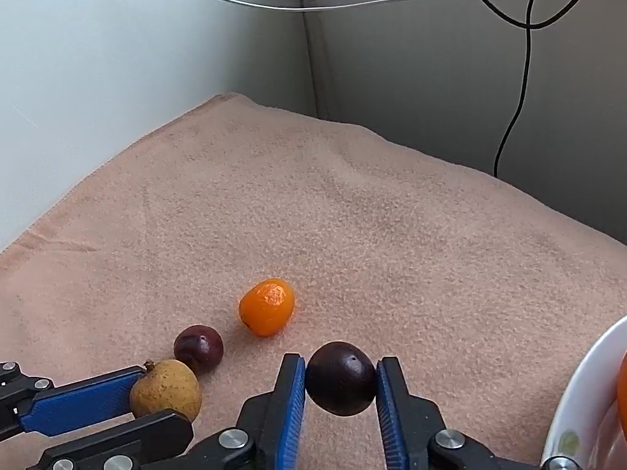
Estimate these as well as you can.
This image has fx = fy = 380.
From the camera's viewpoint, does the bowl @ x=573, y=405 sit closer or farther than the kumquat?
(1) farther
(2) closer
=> (2) closer
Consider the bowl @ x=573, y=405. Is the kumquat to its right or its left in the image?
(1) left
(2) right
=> (1) left
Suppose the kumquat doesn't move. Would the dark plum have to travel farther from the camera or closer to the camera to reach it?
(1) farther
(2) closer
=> (1) farther
